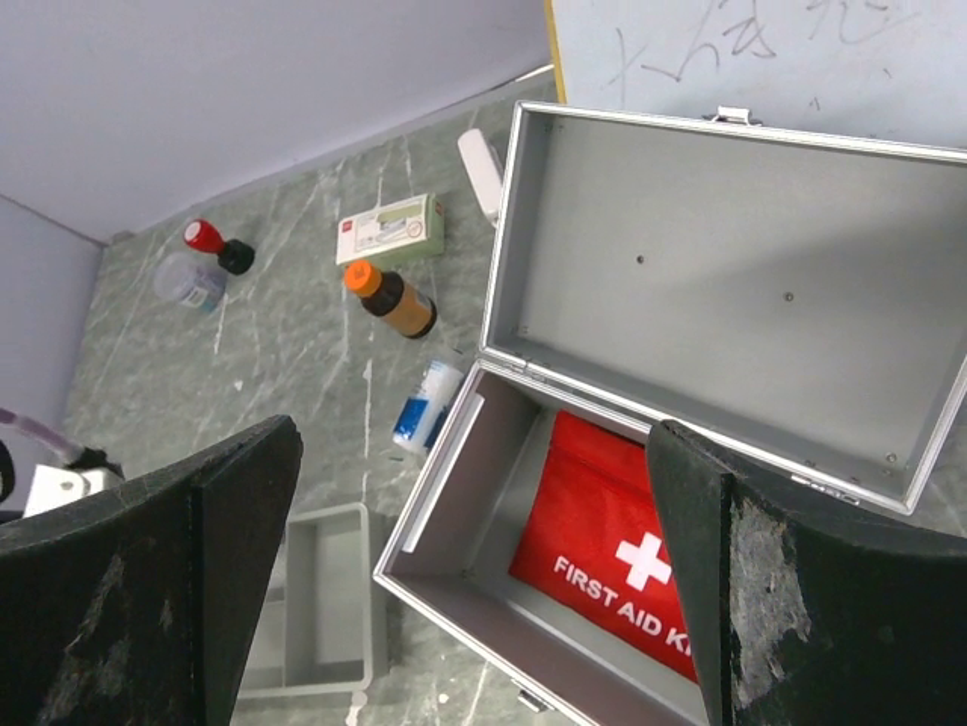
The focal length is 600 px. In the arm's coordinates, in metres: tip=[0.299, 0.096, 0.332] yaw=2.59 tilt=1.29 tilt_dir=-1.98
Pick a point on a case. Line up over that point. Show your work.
Case: at (744, 280)
Going straight down, the gripper lands at: (688, 534)
Gap right in the image ≈ 0.065 m
Gap up in the image ≈ 0.122 m
Image right, in the arm's axes = (cos(yaw), sin(yaw)) = (cos(2.59), sin(2.59)) = (-0.852, 0.524)
Image up, in the arm's axes = (-sin(yaw), cos(yaw)) = (-0.524, -0.852)
Move = gap right × image right + gap up × image up = 0.065 × (-0.852, 0.524) + 0.122 × (-0.524, -0.852) = (-0.119, -0.070) m
Goal = tip + move = (0.299, 0.096) + (-0.119, -0.070) = (0.180, 0.026) m
Length of the move = √((-0.119)² + (-0.070)²) = 0.138 m
Lined up already (within 0.02 m)? 0.138 ≥ 0.02, so no
